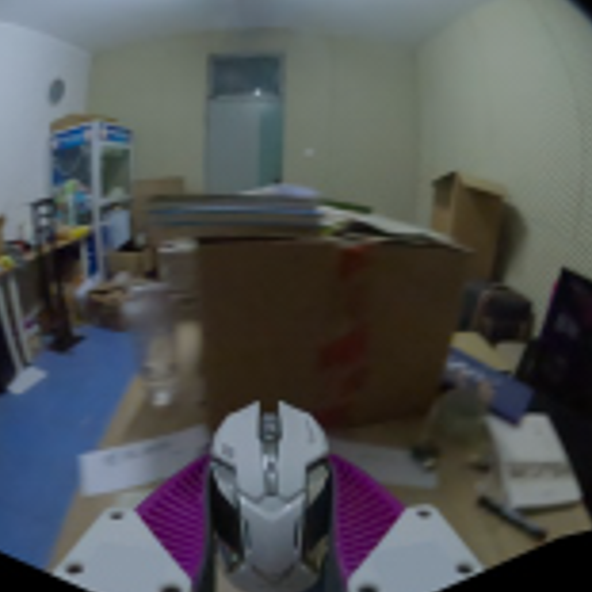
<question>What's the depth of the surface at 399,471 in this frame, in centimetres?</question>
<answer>about 44.0 cm</answer>
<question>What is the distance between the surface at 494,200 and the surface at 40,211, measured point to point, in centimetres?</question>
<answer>about 317.2 cm</answer>
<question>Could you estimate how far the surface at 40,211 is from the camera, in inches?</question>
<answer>about 73.3 in</answer>
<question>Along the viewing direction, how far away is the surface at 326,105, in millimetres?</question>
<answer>about 3263 mm</answer>
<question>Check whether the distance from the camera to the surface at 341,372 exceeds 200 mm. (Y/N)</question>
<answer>Y</answer>
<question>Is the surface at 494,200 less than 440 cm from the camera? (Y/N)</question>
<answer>Y</answer>
